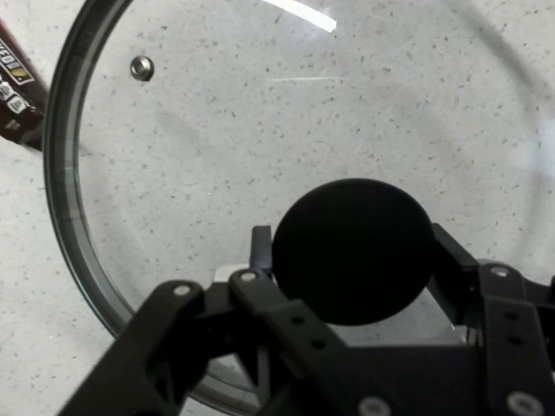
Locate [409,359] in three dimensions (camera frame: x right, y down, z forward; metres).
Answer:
(0.028, 0.032, 0.090)

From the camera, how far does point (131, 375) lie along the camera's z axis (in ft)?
0.276

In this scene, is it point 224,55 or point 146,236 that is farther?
point 146,236

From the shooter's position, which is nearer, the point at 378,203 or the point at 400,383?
the point at 400,383

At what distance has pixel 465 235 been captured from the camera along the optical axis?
0.864ft

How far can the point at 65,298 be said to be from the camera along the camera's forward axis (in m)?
0.276

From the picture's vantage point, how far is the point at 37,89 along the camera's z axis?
0.722ft

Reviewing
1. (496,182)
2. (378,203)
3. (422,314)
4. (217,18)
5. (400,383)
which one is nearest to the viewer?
(400,383)

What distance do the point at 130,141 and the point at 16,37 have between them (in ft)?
0.266

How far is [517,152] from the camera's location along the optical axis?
248 millimetres

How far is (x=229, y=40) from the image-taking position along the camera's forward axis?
0.750ft

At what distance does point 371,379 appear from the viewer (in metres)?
0.075

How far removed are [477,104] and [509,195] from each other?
60 mm

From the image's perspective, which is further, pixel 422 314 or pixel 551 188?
pixel 422 314

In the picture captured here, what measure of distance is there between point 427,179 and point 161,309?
0.193 m

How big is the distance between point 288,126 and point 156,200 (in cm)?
9.1

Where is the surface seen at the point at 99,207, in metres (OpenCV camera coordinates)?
(-0.110, -0.001, 0.257)

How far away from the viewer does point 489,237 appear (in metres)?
0.264

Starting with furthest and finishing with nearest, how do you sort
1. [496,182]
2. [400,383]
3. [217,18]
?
1. [496,182]
2. [217,18]
3. [400,383]

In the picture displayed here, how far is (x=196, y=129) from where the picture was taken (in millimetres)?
243

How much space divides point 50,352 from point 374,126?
26.1 centimetres

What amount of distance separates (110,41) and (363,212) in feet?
0.566

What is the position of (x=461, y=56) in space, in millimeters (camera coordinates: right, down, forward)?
(100, -83, 232)
